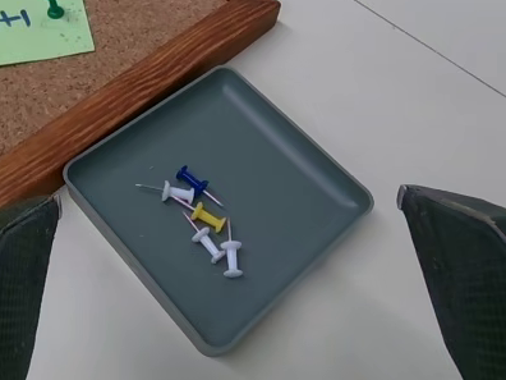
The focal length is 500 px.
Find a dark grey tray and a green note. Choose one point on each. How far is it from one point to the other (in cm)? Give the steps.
Dark grey tray: pixel (293, 168), depth ≈ 22.1 cm
Green note: pixel (0, 23), depth ≈ 22.6 cm
Difference in the image plane ≈ 14.6 cm
Depth difference = 22.6 − 22.1 = 0.5 cm
Distance = √(difference in the image plane² + depth difference²) = √(14.6² + 0.5²) = 14.6 cm
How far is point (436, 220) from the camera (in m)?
0.089
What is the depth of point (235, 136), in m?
0.224
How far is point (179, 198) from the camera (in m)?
0.204
